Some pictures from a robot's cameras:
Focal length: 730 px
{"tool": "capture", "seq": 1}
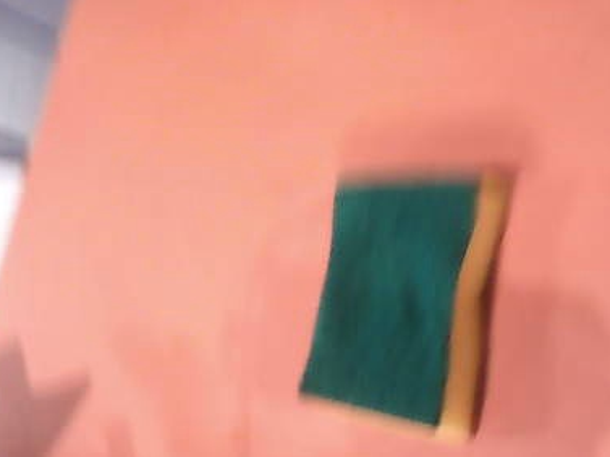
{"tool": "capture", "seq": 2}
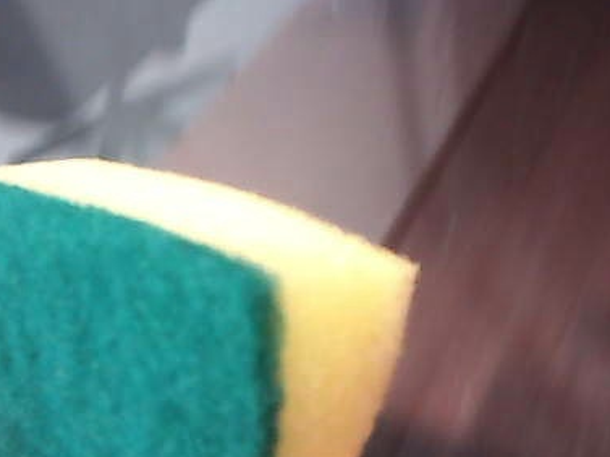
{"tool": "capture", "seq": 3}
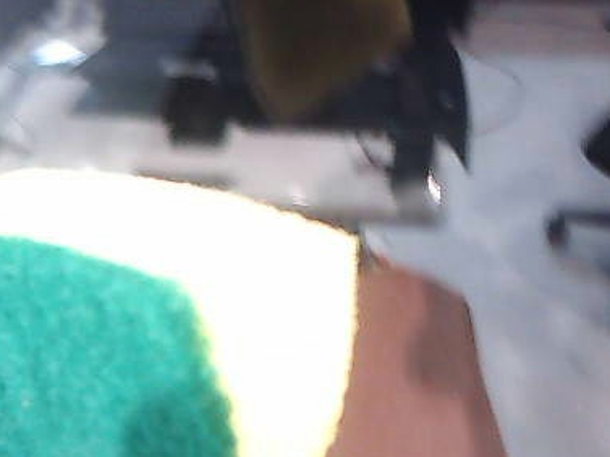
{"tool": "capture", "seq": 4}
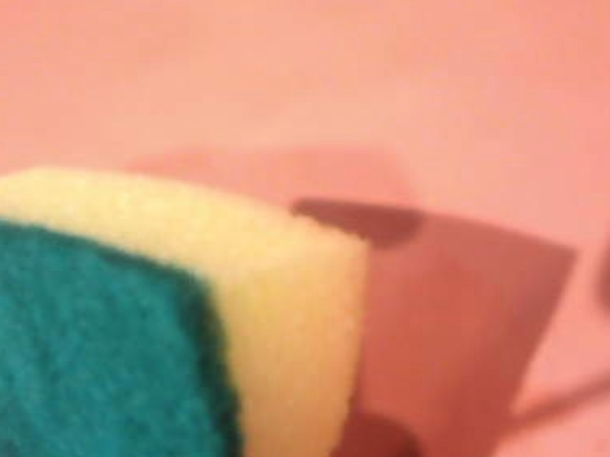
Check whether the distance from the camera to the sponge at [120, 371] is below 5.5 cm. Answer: no
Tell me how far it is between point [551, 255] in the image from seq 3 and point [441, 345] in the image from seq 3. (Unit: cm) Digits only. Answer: 132.5
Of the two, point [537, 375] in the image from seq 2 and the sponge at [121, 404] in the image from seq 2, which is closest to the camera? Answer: sponge at [121, 404] in the image from seq 2
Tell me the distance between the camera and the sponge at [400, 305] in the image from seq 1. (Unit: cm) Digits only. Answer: 30.1
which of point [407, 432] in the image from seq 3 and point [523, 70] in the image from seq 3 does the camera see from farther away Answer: point [523, 70] in the image from seq 3
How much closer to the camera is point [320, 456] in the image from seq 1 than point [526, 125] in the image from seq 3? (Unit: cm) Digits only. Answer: 221.0
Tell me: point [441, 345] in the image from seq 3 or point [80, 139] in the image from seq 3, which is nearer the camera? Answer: point [441, 345] in the image from seq 3
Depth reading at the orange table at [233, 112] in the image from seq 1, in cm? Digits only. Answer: 45.0
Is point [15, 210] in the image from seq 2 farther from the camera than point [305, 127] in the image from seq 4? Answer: no
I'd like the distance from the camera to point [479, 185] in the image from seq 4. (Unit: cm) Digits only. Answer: 17.6
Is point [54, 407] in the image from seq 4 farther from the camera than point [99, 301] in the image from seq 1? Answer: no
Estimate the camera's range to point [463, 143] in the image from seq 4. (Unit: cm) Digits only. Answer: 18.2
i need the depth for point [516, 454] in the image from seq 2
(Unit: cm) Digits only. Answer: 39.6
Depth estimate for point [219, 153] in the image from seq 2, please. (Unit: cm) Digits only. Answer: 64.1
